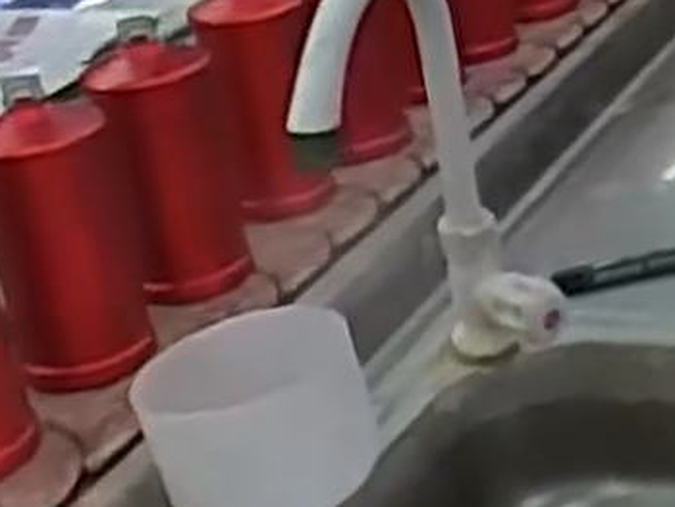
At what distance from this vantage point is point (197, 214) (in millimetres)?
1095

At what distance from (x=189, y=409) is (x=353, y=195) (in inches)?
16.13

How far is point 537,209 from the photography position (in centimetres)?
120.0

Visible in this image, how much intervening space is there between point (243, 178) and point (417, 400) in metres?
0.256

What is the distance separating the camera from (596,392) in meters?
0.946

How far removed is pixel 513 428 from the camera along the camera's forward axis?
3.122ft

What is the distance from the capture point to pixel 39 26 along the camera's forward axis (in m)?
1.753

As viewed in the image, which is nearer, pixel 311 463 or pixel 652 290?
pixel 311 463

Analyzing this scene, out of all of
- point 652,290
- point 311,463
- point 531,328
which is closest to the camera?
point 311,463

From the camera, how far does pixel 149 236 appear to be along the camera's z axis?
1.071m

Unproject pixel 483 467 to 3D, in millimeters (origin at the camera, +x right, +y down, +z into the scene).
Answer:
(91, 133, 948)

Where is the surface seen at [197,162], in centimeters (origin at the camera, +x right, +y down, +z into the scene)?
(-9.8, -6.3, 107.7)

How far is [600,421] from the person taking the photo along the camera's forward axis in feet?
3.089

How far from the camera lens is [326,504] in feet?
2.697

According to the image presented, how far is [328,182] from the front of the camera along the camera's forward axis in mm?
1222

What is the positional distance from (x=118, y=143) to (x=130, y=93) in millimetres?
35

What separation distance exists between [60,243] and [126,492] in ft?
0.673

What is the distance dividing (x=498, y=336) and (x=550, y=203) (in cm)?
27.5

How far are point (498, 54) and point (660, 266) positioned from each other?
52.4cm

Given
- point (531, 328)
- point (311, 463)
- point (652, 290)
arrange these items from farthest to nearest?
point (652, 290) → point (531, 328) → point (311, 463)

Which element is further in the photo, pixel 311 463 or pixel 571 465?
pixel 571 465

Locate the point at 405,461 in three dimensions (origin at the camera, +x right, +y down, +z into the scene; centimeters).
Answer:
(4.1, 12.6, 92.2)
